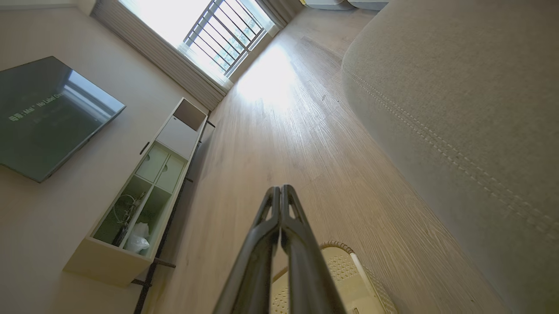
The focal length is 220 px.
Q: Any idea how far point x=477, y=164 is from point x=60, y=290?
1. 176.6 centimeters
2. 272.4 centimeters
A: 1.
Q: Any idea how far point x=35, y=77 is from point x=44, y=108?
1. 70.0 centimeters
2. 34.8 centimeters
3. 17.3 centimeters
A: 2.
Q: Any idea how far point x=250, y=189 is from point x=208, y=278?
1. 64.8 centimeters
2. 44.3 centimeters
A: 2.
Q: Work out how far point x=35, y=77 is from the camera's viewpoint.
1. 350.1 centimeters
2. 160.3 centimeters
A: 2.
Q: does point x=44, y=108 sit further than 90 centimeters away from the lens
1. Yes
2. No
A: 1.
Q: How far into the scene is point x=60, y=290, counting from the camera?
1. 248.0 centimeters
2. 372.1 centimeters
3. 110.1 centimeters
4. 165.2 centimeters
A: 3.
